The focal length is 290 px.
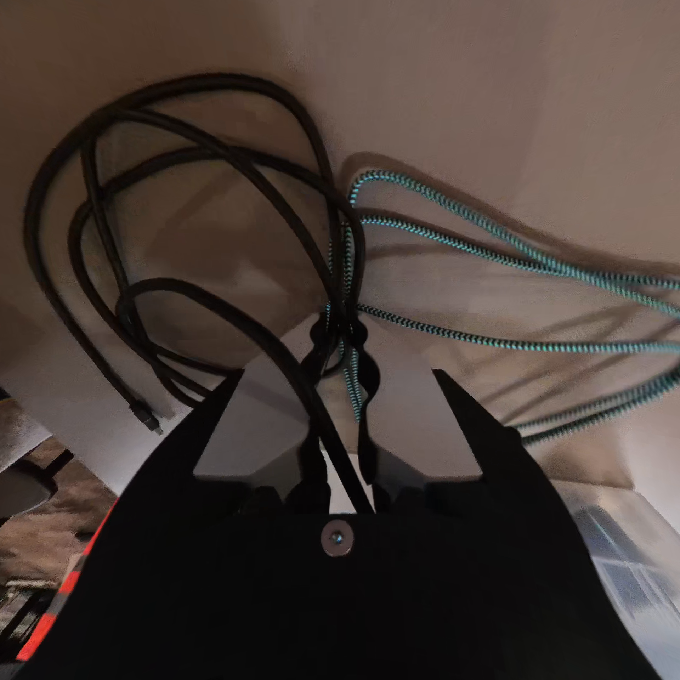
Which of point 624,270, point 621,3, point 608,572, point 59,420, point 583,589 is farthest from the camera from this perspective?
point 59,420

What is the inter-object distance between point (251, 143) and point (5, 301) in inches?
7.52

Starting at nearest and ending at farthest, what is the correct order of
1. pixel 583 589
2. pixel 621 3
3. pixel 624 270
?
pixel 583 589
pixel 621 3
pixel 624 270

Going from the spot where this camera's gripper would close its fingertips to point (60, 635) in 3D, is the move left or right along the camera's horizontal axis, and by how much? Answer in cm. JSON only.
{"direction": "left", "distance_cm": 4.2}

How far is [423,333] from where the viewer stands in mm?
155

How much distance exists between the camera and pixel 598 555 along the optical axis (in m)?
0.156

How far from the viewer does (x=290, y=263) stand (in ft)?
0.474

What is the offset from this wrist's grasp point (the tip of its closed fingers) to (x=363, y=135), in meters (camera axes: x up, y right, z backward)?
(0.068, 0.009, 0.040)

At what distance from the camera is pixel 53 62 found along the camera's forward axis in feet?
0.369

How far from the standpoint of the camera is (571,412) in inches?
6.72

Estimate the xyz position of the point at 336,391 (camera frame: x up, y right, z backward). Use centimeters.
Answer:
(-3.3, -0.2, -18.5)

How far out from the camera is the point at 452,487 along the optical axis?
62mm

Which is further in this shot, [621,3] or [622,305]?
[622,305]

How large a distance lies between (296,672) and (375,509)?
211 mm

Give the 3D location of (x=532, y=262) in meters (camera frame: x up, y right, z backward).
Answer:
(0.035, 0.087, -0.129)

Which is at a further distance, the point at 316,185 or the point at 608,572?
the point at 608,572

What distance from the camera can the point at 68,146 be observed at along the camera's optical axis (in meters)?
0.125

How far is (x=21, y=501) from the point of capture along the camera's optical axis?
0.366 m

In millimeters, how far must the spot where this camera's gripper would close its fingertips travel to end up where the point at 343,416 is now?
78

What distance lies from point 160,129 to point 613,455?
306 mm

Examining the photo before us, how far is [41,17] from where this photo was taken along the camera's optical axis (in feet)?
0.347

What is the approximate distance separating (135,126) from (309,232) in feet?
0.279

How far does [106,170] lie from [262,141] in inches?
3.01

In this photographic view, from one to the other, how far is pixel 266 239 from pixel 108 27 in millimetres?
90

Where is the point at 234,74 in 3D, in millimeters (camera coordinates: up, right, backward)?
(99, -39, -106)

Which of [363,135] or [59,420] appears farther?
[59,420]

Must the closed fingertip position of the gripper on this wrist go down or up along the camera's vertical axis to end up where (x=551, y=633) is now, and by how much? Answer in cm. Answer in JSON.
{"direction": "down", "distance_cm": 5.4}
